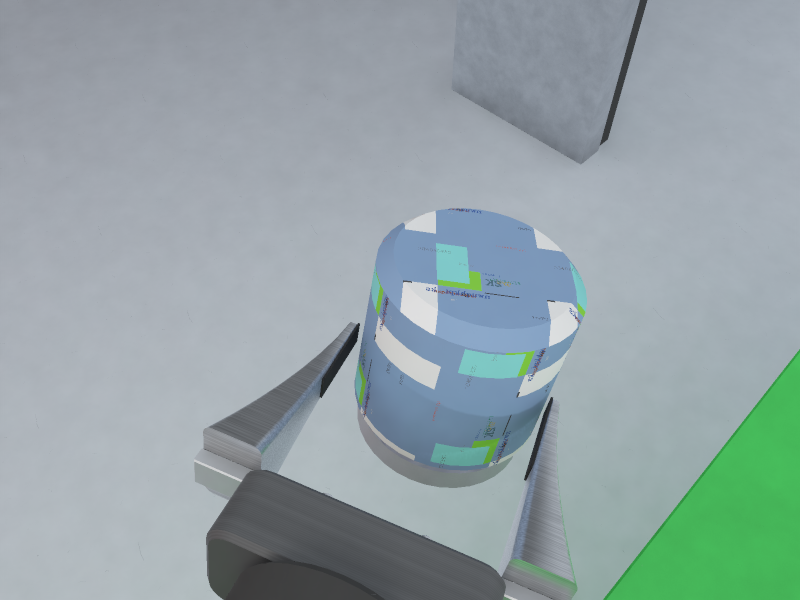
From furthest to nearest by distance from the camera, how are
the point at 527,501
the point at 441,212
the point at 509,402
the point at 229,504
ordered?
the point at 441,212, the point at 509,402, the point at 527,501, the point at 229,504

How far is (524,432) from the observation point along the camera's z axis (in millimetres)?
308

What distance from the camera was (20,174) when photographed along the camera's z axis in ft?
6.13

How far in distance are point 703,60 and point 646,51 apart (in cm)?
16.5

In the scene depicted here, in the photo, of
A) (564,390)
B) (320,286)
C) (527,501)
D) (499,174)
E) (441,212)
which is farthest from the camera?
(499,174)

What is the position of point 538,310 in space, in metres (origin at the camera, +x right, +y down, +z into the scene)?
(0.051, 0.004, 0.271)

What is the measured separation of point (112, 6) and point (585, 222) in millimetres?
1653

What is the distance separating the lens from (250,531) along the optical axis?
0.716 ft

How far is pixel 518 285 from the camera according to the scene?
28.0 cm

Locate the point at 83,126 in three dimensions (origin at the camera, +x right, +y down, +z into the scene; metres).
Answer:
(-0.850, -0.466, 1.985)

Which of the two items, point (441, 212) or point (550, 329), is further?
point (441, 212)

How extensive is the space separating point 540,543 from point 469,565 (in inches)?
1.12

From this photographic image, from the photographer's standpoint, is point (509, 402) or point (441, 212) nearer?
point (509, 402)

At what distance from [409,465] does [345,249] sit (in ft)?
4.65

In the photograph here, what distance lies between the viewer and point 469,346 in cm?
26.0

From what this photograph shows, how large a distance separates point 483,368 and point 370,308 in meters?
0.06

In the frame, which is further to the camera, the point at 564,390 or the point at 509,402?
the point at 564,390

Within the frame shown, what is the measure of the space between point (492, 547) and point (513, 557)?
1123mm

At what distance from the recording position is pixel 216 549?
22.3 centimetres

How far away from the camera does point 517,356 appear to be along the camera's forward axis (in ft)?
0.86

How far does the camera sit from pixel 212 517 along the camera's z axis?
132.1 cm

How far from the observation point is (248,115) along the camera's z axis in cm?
201.4

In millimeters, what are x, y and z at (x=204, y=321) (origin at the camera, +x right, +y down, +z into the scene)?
(-420, 46, 1587)
